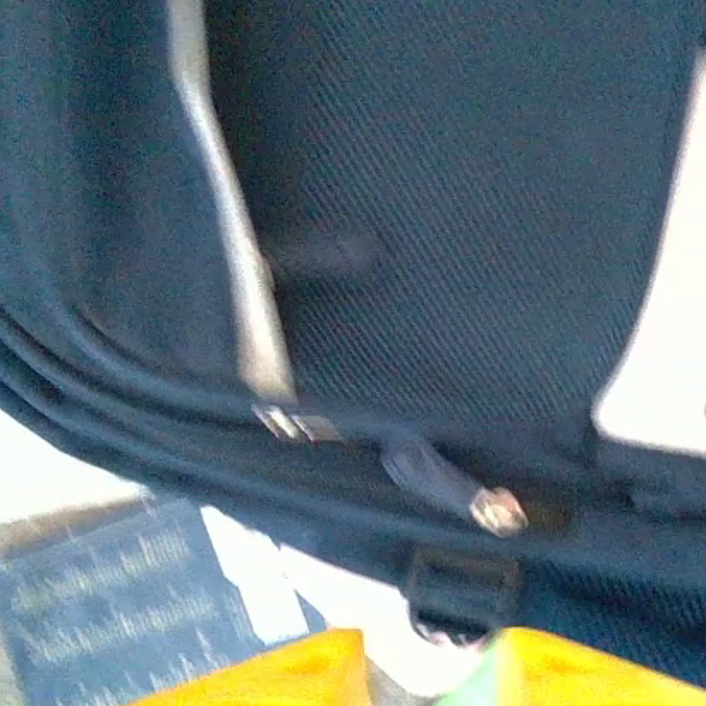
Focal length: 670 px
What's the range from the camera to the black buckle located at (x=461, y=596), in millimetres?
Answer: Looks like 211 millimetres.
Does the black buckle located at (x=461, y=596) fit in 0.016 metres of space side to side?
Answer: nope
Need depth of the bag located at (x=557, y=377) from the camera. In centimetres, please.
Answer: I'd estimate 19.0 centimetres.
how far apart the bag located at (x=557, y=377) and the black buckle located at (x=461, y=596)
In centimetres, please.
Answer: roughly 7.6 centimetres
